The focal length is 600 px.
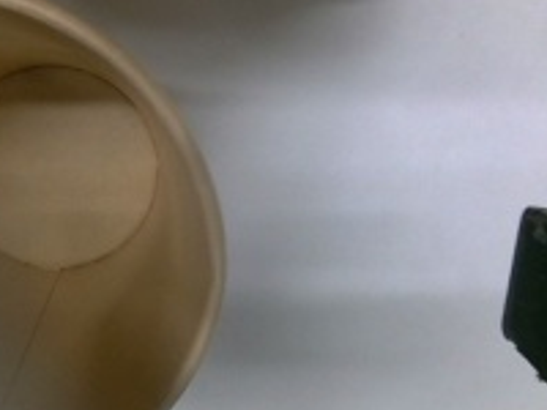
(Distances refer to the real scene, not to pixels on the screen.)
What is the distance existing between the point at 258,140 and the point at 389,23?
0.04 metres

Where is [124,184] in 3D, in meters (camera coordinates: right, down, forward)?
(-0.039, -0.005, 0.151)

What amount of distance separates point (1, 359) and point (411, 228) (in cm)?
11.1

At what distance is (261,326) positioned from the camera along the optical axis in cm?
16.8

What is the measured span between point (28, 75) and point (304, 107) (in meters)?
0.07

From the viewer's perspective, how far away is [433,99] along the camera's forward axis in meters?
0.16

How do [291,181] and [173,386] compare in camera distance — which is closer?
[173,386]

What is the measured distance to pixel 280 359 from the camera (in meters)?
0.17

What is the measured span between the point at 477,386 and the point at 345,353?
4.1cm

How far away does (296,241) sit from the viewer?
164 mm

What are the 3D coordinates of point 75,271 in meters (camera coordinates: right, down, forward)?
(-0.052, 0.018, 0.150)

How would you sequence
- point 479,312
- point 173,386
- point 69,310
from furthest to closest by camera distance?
1. point 479,312
2. point 69,310
3. point 173,386

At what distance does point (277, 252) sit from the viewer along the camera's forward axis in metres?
0.16

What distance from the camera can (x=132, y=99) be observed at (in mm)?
146

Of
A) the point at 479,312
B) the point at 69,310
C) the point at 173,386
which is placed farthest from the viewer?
the point at 479,312

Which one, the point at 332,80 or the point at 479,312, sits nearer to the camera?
the point at 332,80

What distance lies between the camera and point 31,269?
14.9 cm

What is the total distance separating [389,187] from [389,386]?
0.193 feet

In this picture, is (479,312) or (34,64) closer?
(34,64)

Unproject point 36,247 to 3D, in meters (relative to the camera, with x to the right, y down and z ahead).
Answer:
(-0.062, 0.011, 0.150)

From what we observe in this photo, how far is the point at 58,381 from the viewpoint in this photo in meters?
0.11

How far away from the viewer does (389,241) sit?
0.553 feet

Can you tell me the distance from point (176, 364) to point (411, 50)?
10.8 cm
